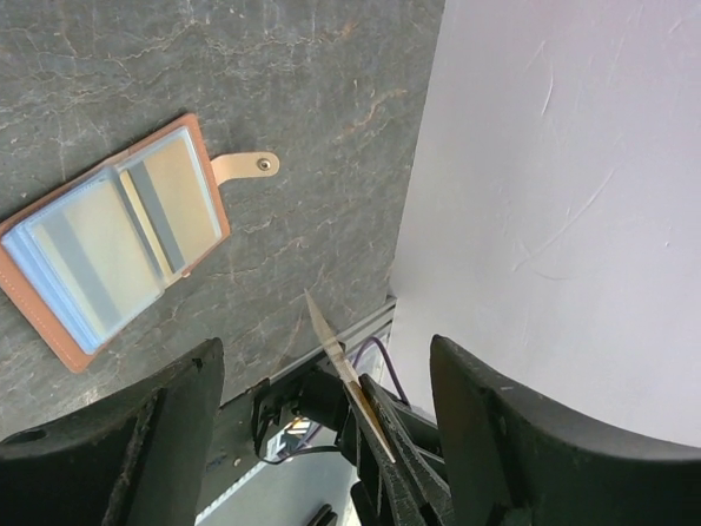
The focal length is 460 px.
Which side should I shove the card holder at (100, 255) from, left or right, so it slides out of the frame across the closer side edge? Right.
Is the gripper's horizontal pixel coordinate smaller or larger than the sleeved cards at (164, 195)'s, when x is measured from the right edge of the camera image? Smaller.
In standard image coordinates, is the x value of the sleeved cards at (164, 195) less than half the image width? Yes.
